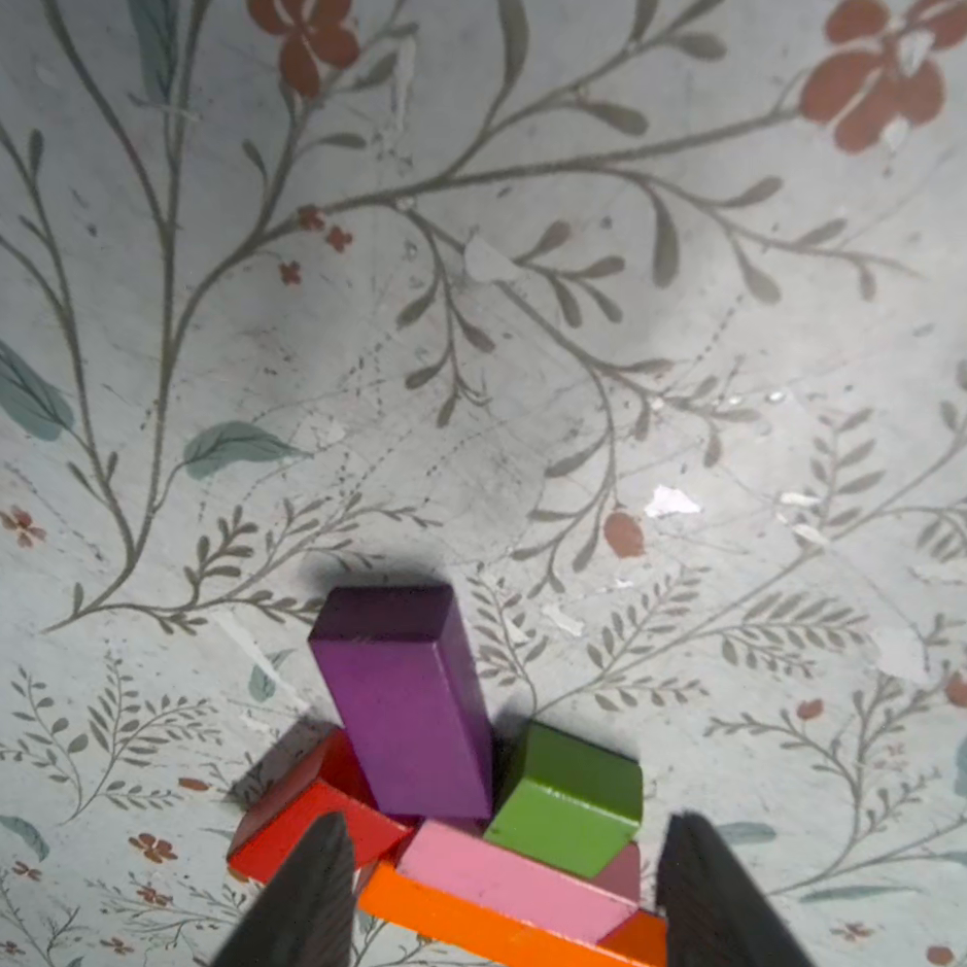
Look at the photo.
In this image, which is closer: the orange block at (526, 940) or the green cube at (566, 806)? green cube
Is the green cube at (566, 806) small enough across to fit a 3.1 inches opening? Yes.
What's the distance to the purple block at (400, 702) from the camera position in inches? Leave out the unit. 6
